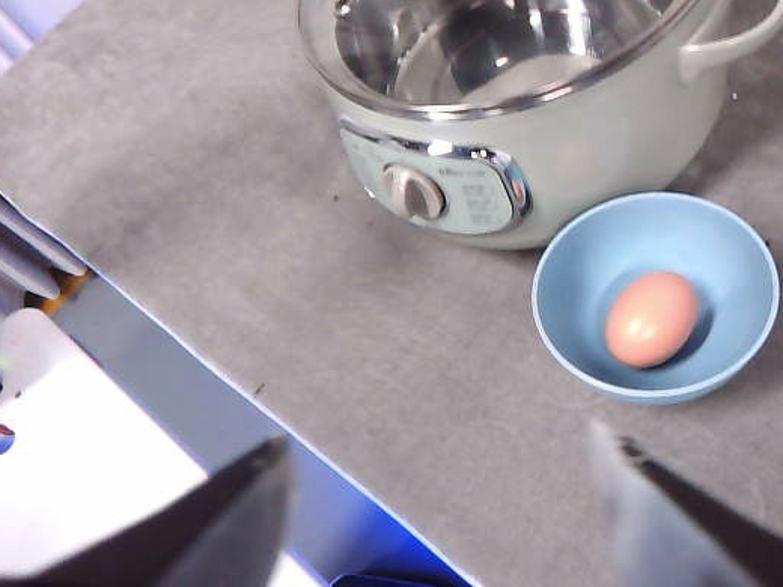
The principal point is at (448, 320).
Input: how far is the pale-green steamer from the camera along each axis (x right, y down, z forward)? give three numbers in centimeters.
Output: (8.2, -8.6, 36.1)
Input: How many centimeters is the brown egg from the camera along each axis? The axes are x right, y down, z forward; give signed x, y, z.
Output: (10.6, -0.1, 35.7)
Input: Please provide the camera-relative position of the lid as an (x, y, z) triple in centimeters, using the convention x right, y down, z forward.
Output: (3.6, -21.7, 49.8)
